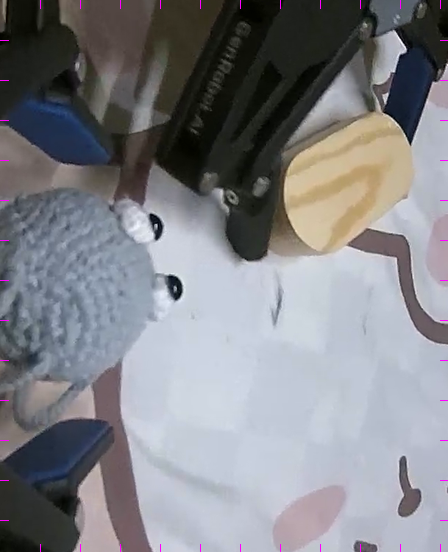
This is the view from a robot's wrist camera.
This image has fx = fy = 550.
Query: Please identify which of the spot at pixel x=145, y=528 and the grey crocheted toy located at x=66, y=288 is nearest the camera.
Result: grey crocheted toy located at x=66, y=288
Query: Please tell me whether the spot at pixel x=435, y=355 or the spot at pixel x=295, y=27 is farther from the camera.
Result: spot at pixel x=435, y=355
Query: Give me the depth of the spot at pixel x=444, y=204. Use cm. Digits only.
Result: 30.2
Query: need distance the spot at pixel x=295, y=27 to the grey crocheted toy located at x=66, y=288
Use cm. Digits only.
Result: 8.9
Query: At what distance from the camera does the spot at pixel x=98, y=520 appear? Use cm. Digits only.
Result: 17.9
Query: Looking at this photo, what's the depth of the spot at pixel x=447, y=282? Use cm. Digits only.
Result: 29.8
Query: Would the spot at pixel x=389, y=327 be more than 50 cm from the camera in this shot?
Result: No.
